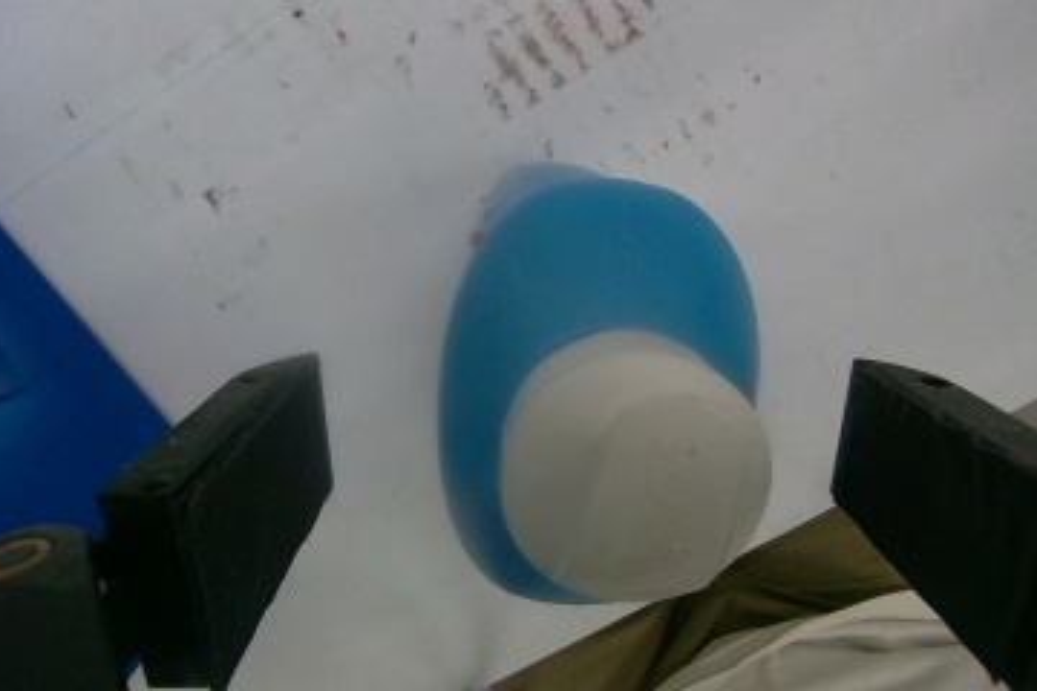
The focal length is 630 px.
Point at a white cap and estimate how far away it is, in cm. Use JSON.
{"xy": [635, 467], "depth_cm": 6.5}
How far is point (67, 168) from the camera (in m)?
0.233
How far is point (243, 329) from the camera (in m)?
0.255
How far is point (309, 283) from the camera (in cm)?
25.2
